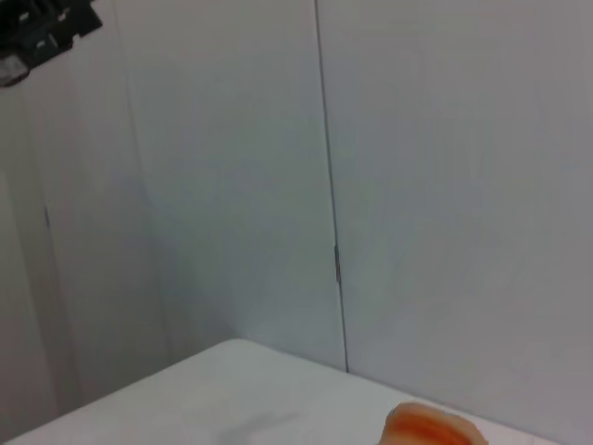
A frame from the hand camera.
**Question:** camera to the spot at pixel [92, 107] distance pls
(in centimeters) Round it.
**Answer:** Depth: 99 cm.

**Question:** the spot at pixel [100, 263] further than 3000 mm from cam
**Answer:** no

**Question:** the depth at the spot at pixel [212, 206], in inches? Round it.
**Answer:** Roughly 32 in from the viewpoint.

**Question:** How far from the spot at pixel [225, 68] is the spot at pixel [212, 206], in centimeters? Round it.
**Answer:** The distance is about 20 cm.

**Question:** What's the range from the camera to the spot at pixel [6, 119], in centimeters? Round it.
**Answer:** Close to 107 cm.

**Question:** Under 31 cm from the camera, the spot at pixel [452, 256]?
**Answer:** no

